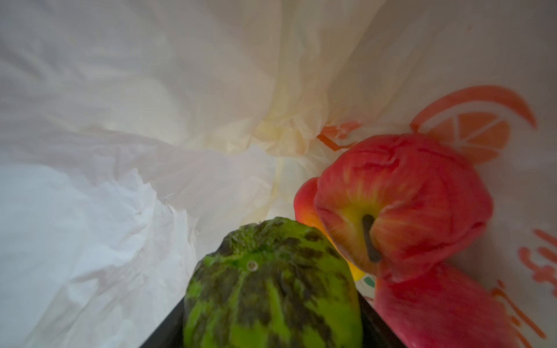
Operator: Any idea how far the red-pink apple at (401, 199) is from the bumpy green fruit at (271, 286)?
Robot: 6.2 cm.
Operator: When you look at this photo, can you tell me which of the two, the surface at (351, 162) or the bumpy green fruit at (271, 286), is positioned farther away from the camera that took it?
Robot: The surface at (351, 162).
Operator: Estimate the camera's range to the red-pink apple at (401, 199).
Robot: 8.1 cm.
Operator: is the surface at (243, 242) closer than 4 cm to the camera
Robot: No.
